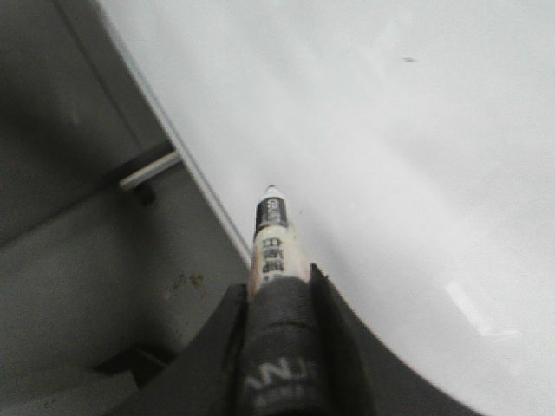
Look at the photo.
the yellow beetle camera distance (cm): Not in the image.
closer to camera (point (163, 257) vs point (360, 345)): point (360, 345)
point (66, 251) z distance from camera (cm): 123
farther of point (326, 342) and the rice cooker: Not in this picture.
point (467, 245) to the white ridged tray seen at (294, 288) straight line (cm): White ridged tray not visible.
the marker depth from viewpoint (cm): 15
